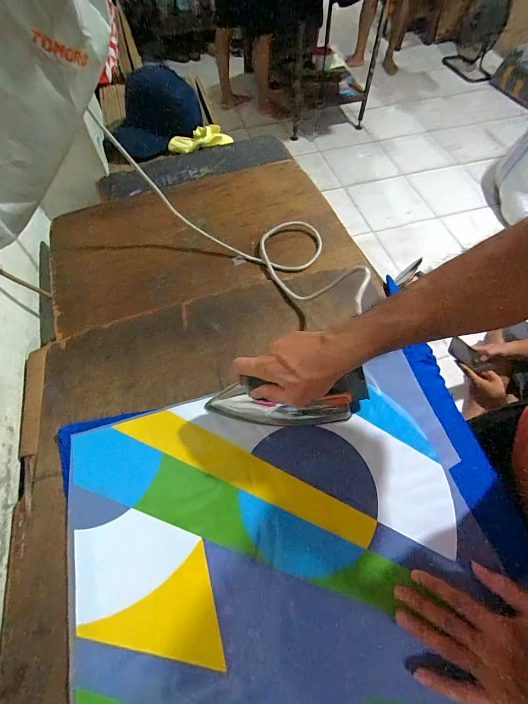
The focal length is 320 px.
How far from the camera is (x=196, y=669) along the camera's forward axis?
1.158ft

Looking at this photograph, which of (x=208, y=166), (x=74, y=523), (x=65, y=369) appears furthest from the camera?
(x=208, y=166)

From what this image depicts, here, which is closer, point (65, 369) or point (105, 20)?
point (105, 20)

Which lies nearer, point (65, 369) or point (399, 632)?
point (399, 632)

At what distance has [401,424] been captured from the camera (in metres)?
0.475

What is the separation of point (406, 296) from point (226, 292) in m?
0.334

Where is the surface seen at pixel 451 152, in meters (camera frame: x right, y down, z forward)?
(1.260, -1.345, 2.191)

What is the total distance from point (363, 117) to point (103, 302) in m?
2.519

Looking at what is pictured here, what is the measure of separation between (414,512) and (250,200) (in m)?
0.642

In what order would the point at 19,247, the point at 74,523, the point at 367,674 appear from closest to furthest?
the point at 367,674 → the point at 74,523 → the point at 19,247

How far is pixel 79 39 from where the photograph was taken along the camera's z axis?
29.2cm

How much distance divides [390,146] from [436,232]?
852 mm

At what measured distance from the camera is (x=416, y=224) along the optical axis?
186.0cm

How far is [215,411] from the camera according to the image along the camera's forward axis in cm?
48.4

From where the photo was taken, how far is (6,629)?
0.374m

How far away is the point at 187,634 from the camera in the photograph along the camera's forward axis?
0.367 m

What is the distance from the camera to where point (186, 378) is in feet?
1.706

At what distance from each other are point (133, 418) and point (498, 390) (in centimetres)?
110.6

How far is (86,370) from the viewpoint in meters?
0.524

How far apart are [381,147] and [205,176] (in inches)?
79.08

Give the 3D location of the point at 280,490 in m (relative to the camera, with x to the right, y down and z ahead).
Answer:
(0.021, 0.184, 0.433)

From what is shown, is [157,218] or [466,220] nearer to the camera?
[157,218]

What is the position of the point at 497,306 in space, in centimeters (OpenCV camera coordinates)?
(21.7, -4.3, 30.5)
